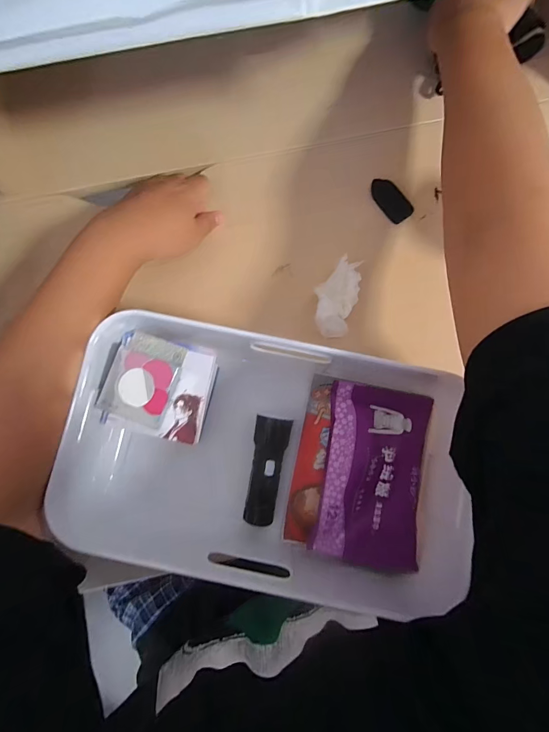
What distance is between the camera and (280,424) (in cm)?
30.5

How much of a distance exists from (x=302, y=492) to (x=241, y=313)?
0.591ft

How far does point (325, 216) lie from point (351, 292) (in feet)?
0.309

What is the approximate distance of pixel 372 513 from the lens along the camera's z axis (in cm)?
29.9

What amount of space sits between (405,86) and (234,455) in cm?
44.0

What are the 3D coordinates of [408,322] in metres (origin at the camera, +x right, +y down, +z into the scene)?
(0.130, -0.042, 0.336)

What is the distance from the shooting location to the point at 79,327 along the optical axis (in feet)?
0.817

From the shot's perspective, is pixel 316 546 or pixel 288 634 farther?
pixel 316 546

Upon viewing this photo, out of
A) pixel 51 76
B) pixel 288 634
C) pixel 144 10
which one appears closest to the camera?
pixel 144 10

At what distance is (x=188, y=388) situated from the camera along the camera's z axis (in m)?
0.287

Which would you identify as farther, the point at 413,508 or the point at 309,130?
the point at 309,130

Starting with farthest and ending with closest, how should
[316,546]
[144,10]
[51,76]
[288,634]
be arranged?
[51,76], [316,546], [288,634], [144,10]

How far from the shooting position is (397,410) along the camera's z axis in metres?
0.314

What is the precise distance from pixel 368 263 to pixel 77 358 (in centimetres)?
28.1

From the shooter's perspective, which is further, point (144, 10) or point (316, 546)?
point (316, 546)

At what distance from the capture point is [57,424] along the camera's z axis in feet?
0.804

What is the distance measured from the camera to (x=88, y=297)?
0.828 feet

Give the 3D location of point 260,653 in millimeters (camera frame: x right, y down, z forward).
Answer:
(-10, 202, 243)

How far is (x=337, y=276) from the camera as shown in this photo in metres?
0.329

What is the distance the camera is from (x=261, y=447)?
306 mm

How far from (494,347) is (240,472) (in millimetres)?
237

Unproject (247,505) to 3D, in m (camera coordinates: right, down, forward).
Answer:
(-0.023, 0.122, 0.303)

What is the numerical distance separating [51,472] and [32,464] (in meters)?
0.018
